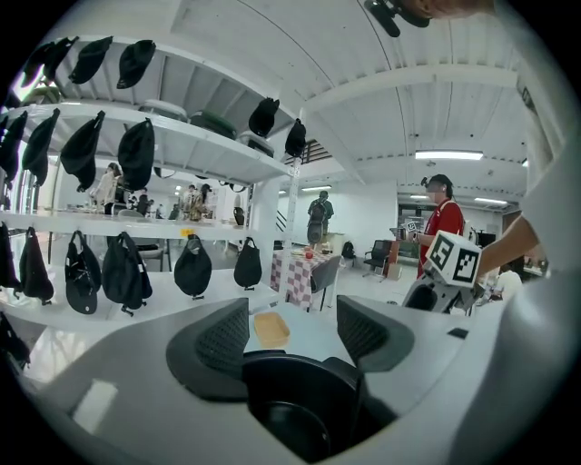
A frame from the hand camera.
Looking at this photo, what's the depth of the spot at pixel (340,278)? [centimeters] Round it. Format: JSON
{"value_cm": 307}

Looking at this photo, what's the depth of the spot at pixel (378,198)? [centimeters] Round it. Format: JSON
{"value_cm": 373}

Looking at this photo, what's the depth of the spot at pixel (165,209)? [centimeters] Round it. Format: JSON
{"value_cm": 341}

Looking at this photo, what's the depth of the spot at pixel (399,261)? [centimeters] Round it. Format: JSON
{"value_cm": 390}

